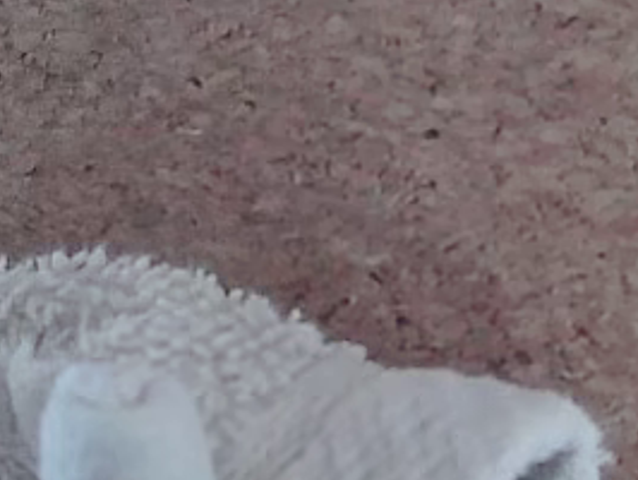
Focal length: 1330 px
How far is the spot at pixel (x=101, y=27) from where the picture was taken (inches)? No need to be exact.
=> Estimated at 4 in.
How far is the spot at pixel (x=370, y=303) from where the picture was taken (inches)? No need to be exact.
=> Estimated at 4 in.
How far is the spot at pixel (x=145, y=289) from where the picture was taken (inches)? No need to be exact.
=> Estimated at 4 in.
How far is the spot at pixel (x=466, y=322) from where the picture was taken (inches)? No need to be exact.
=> Estimated at 4 in.
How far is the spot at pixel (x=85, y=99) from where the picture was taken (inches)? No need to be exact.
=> Estimated at 4 in.
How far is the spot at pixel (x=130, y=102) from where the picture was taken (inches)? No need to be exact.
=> Estimated at 4 in.
